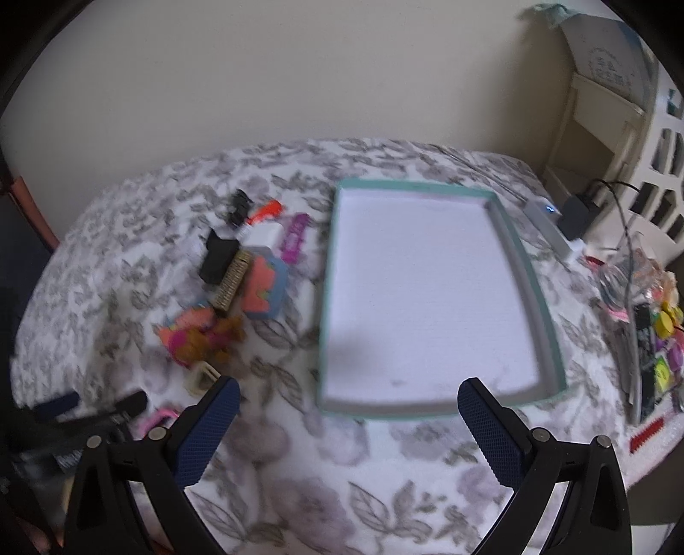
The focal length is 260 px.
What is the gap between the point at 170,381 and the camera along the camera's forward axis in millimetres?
224

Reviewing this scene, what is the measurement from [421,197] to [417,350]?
225mm

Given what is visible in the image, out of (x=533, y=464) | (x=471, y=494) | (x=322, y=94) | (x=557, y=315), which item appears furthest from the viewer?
(x=322, y=94)

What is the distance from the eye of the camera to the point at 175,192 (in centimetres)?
42.1

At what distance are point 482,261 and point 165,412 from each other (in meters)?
0.381

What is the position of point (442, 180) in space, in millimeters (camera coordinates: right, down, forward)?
(155, -195, 376)

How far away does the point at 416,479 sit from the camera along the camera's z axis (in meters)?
0.174

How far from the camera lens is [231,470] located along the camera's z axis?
0.589 ft

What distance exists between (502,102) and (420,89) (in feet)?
0.605

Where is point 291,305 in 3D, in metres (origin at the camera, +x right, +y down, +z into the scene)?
(-0.057, 0.004, 0.268)

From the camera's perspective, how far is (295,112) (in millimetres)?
437

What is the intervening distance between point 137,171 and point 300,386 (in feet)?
2.595

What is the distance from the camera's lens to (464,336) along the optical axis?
0.237 m

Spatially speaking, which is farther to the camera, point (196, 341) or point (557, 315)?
point (557, 315)

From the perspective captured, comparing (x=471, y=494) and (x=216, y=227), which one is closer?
(x=471, y=494)

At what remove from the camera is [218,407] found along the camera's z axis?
0.085m

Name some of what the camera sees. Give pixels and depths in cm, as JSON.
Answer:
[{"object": "teal-rimmed tray", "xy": [537, 295], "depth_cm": 23.4}]

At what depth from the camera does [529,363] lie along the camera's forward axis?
0.708 ft
